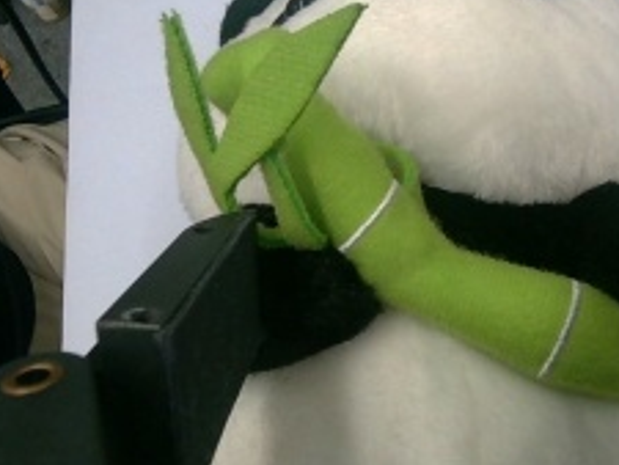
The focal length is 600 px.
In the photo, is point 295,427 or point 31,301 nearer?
point 295,427

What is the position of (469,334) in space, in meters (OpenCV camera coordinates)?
(0.025, 0.016, 0.093)

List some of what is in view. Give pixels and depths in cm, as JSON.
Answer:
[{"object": "green felt bamboo", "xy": [425, 271], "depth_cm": 9.2}]

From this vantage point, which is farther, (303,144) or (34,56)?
(34,56)

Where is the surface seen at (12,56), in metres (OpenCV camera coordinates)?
(-0.578, -0.348, 1.240)

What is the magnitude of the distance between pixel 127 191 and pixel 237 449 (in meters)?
0.167

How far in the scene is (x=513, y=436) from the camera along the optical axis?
4.27 inches

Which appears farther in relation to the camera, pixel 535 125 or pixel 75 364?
pixel 535 125

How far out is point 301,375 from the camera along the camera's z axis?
9.8 centimetres

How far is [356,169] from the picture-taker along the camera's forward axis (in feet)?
0.310

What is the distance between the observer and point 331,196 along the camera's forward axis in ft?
0.310

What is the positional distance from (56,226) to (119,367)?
33.1cm

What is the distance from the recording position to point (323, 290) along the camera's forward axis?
0.097 metres

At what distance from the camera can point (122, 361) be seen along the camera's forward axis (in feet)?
0.225

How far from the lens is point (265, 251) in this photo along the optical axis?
0.343ft

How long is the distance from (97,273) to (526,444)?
18.2 cm

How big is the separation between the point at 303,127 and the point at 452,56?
0.044 meters

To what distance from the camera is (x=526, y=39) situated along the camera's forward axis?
0.399 feet
